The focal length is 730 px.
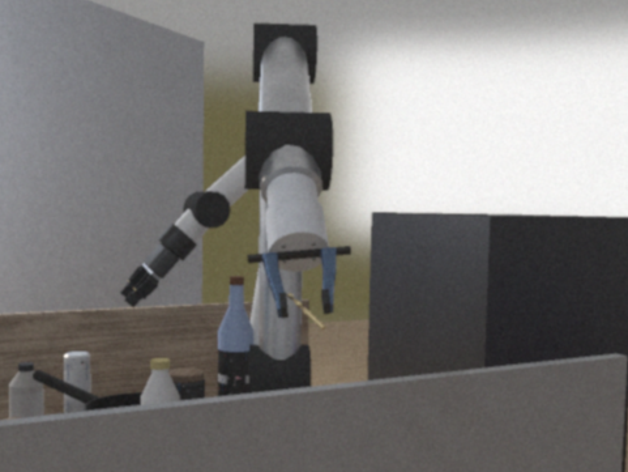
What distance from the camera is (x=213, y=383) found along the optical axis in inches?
76.19

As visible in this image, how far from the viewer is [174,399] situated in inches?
45.90

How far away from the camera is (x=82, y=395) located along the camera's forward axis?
1330 millimetres

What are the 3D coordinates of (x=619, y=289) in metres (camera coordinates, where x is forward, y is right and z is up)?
(2.236, 0.917, -0.162)

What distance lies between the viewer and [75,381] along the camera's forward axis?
149.4cm

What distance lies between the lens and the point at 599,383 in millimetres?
1124

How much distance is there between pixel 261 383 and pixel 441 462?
15.54 inches

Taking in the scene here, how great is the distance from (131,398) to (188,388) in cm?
13.0

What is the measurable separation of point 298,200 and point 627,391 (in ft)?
5.93

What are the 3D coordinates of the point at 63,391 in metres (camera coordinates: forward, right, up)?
(1.352, -0.470, -0.291)

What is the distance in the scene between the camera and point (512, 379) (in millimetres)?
1038

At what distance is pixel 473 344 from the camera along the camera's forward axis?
203.6 cm

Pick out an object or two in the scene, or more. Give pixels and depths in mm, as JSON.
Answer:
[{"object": "can", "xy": [76, 377], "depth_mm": 1494}, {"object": "bottle", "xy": [234, 343], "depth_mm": 1496}]

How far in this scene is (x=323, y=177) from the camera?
3.034 feet
